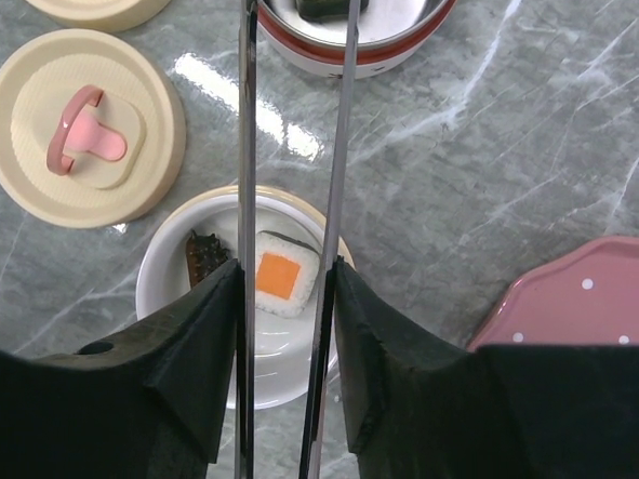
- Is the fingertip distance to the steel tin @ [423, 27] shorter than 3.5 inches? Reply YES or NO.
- NO
